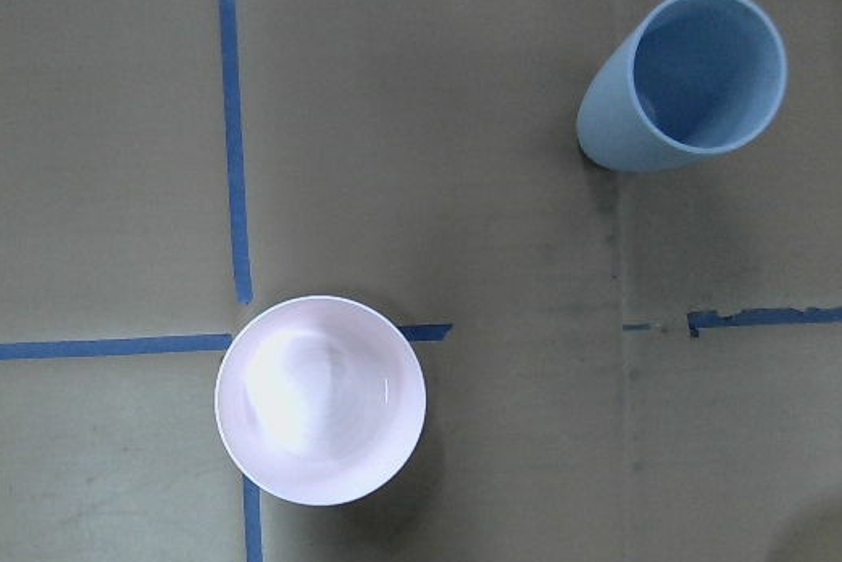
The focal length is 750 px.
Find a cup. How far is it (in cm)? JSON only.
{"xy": [689, 88], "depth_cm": 41.6}
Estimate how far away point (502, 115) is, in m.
0.457
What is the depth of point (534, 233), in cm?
46.2
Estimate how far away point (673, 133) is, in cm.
44.3
